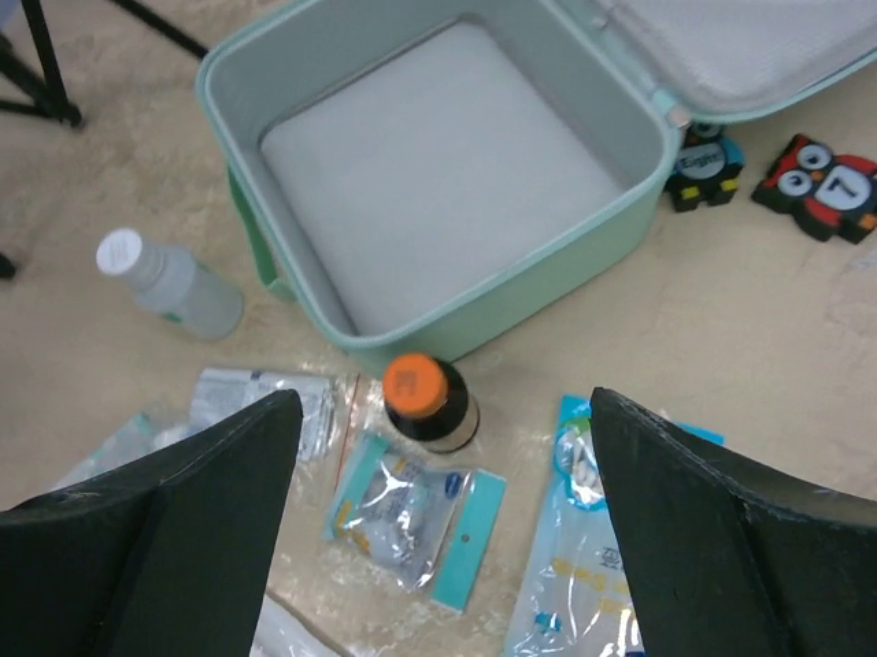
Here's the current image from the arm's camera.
1. How long is the white cap at pixel (x=129, y=256) in reality?
A: 0.036 meters B: 0.051 meters C: 0.072 meters
A
2. What's the as-the-crow-flies distance from the white bottle at pixel (x=171, y=284) to the white cap at pixel (x=129, y=256)?
A: 0.029 meters B: 0.047 meters
A
3. Which of the two, the kit at pixel (x=446, y=163) or the orange cap at pixel (x=415, y=382), is further from the camera?
A: the kit B: the orange cap
A
4. distance camera the white cap at pixel (x=129, y=256)
A: 0.298 meters B: 0.198 meters
A
5. Determine whether the orange cap at pixel (x=415, y=382) is wider than 0.07 meters.
A: No B: Yes
A
